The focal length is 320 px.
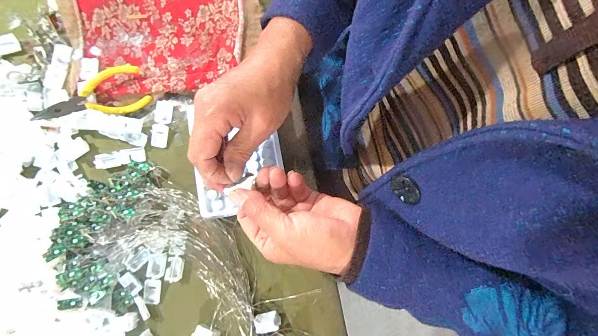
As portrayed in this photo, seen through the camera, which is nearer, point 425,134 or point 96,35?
point 425,134

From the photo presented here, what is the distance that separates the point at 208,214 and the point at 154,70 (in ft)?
0.618

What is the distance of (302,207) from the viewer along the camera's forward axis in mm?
294

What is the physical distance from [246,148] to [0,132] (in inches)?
12.71

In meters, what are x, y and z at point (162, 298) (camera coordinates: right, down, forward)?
(-0.154, 0.148, 0.357)

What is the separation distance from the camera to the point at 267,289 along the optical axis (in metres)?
0.360

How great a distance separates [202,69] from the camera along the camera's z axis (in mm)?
384

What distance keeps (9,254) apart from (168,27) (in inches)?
12.39

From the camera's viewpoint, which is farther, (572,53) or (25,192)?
(25,192)

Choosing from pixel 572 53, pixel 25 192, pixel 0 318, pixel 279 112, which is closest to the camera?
pixel 572 53

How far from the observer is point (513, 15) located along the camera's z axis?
0.173 meters

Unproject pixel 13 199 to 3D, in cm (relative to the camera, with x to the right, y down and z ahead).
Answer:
(-32.8, 3.6, 36.2)

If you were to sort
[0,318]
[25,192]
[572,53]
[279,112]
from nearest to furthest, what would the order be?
[572,53], [279,112], [0,318], [25,192]

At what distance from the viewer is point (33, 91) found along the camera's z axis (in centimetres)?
39.1

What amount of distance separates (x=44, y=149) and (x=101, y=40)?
5.80 inches

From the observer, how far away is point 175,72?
1.256 ft

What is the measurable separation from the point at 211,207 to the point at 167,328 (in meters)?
0.146

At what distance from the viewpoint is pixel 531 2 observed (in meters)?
0.164

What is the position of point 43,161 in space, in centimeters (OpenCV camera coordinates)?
(-30.1, -0.8, 37.2)

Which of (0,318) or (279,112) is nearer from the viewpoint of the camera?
(279,112)

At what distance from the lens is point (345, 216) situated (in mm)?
265

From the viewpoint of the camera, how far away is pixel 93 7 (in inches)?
14.93

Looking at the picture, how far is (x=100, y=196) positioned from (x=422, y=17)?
0.347m
